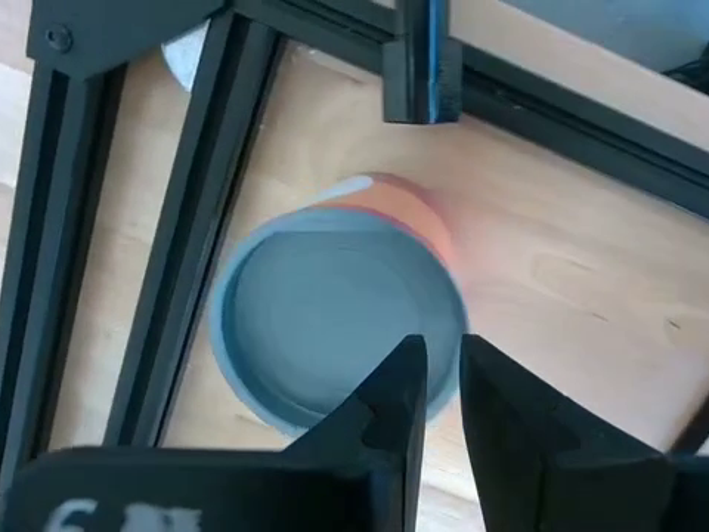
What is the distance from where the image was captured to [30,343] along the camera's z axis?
21.0cm

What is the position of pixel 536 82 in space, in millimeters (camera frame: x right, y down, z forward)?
(59, -60, 150)

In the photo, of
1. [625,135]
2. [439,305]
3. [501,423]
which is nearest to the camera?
[501,423]

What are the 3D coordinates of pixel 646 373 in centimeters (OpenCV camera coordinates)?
(12.2, 4.5, 18.8)

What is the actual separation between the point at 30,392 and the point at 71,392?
0.018 metres

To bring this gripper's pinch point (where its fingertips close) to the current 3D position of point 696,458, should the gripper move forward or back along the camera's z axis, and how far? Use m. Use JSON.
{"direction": "back", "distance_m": 0.075}

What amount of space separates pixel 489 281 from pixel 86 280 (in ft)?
0.554

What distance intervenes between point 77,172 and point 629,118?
195 millimetres

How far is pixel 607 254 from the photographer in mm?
176

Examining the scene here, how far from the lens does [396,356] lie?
0.294ft

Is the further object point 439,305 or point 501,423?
point 439,305

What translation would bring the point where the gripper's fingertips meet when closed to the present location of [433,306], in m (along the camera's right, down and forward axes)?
(0.000, -0.010, 0.008)

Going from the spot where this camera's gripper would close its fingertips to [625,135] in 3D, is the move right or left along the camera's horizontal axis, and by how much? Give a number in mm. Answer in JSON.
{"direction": "right", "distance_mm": 70}

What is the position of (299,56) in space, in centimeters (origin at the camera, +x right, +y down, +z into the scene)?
(-1.9, -7.5, 17.4)

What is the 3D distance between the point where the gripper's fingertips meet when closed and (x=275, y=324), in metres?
0.042

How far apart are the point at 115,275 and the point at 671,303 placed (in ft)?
0.745

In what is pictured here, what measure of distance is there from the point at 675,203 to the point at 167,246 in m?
0.187

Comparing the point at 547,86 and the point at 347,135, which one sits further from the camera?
the point at 347,135

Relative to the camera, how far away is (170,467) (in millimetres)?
36

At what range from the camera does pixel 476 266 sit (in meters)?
0.186

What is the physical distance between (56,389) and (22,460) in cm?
3.8

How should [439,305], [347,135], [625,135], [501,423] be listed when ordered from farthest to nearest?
[347,135] > [625,135] > [439,305] > [501,423]

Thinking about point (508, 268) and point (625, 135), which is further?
point (508, 268)

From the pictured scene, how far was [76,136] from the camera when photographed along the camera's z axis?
0.178 meters

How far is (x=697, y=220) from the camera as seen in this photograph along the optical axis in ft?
0.545

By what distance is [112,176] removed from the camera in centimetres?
19.5

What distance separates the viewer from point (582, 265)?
0.586ft
